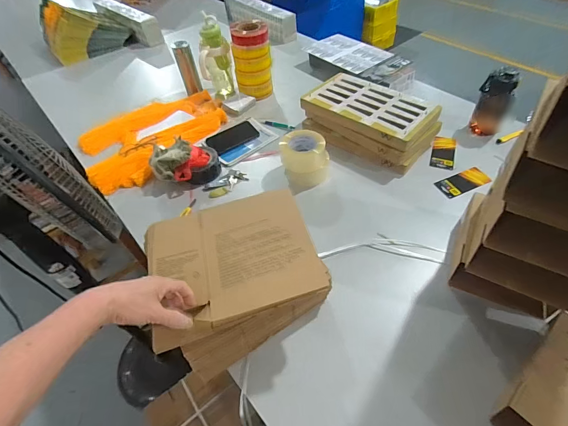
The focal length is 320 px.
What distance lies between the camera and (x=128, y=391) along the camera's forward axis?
1313 mm

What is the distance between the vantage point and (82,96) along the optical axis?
1.52 metres

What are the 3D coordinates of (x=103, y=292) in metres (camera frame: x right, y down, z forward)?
(-0.217, 0.097, 0.407)

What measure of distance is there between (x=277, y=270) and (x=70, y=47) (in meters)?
1.50

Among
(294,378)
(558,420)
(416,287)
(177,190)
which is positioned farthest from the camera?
(177,190)

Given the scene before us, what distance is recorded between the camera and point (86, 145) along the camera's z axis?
1.05 metres

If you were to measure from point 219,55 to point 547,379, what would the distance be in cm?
121.4

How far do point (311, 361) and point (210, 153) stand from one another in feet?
2.07

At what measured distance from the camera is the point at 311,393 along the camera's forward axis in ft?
1.87

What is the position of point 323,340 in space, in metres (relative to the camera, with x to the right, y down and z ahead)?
(0.080, 0.248, 0.619)

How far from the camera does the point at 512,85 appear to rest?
85.0cm

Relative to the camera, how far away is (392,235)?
798mm

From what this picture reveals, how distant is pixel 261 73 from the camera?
3.826 feet

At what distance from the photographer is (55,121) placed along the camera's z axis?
1506mm

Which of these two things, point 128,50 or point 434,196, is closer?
point 434,196

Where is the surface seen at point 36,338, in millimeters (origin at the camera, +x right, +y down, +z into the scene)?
(-242, 124, 337)

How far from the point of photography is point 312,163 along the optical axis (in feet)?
2.89

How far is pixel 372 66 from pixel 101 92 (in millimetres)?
1232

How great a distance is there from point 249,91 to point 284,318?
0.88 meters

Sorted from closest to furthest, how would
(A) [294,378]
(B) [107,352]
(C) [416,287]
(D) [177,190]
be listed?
(A) [294,378] < (C) [416,287] < (D) [177,190] < (B) [107,352]

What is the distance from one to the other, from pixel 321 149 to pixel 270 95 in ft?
1.50

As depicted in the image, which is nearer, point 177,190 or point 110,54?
point 177,190

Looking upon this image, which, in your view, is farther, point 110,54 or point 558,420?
point 110,54
